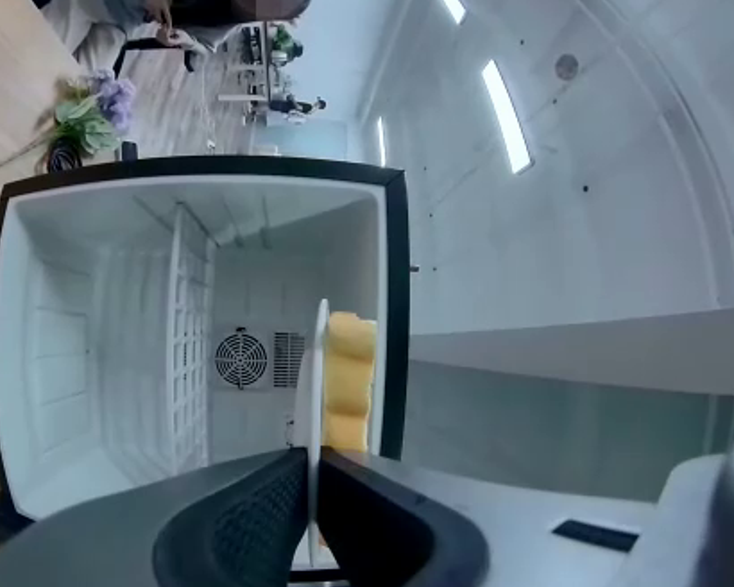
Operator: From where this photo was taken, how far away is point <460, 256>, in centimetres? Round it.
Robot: 389 centimeters
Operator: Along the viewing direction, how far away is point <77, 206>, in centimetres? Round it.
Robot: 18 centimeters
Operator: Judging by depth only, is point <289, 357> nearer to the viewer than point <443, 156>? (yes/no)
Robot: yes
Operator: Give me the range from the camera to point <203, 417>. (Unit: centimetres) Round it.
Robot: 30 centimeters
